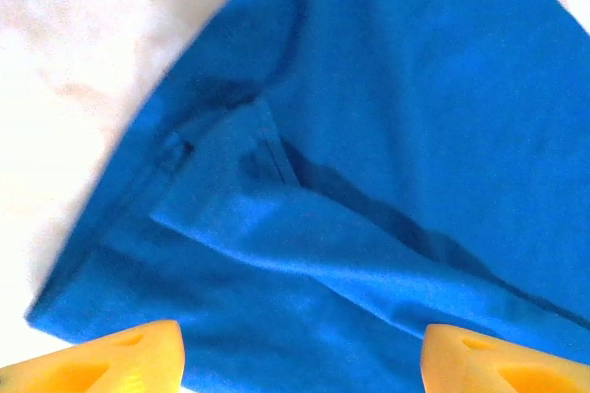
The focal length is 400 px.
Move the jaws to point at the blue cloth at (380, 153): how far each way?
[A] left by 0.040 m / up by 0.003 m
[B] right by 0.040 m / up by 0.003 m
[B] right by 0.040 m / up by 0.003 m
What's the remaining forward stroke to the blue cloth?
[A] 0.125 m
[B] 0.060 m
[A] 0.125 m
